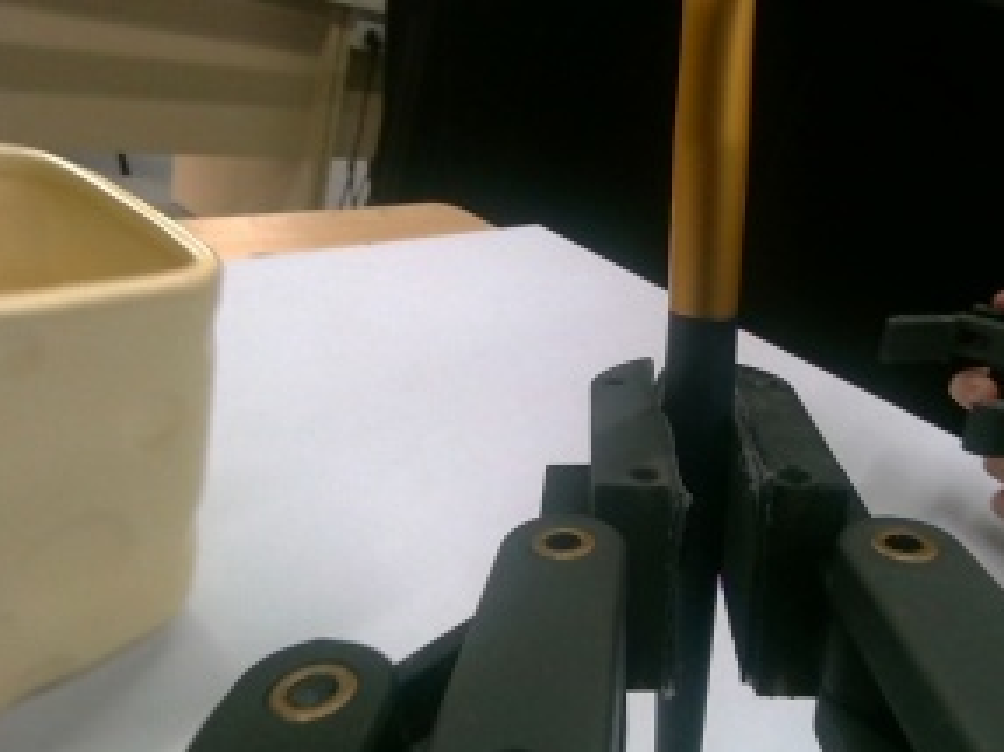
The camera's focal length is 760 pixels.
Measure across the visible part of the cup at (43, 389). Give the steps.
Physical size ≈ 13.2 cm
Opposite edges: (43, 155), (43, 683)
Size in the image = 683 - 155 = 528 px
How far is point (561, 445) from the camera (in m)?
0.374
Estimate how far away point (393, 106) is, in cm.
150.0
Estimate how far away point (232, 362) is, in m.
0.347
